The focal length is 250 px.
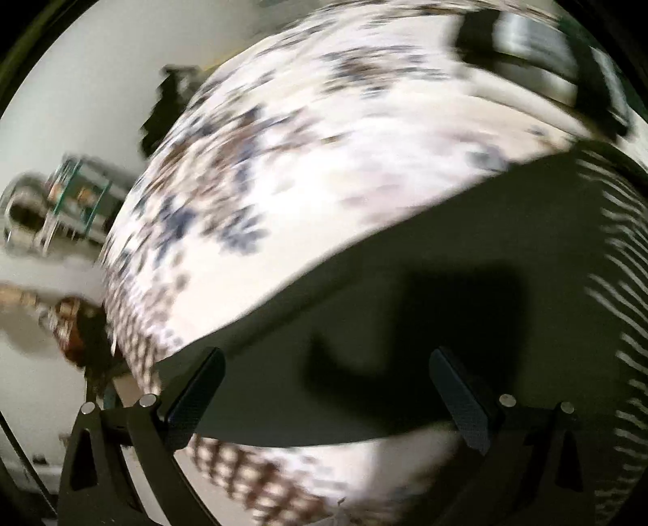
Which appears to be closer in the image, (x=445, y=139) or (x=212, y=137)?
(x=445, y=139)

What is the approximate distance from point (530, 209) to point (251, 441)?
1.005ft

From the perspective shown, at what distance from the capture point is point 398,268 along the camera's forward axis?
0.173 metres

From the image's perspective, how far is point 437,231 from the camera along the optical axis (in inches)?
6.67

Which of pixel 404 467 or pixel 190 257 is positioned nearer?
pixel 404 467

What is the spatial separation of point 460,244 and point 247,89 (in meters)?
0.472

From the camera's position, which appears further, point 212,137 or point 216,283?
point 212,137

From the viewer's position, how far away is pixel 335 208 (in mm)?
218

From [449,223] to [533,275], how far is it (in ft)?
0.253

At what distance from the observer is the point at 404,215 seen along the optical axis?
0.644 ft

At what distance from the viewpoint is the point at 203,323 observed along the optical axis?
232mm

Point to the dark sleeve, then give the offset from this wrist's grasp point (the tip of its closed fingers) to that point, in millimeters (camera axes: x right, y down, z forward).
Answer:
(365, 307), offset (29, -11, 46)

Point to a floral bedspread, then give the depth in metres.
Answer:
[325, 134], 0.252 metres

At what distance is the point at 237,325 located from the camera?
0.697 feet

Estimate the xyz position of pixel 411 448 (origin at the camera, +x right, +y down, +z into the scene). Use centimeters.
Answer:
(6.5, 13.0, 14.3)

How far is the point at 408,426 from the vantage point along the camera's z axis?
0.149 m

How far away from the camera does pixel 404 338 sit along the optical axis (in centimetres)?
16.5

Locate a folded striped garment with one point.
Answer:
(539, 76)

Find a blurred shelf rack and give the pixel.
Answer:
[76,194]

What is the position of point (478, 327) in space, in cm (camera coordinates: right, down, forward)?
(10.7, 3.7, 14.8)

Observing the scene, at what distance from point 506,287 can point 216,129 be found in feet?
1.528
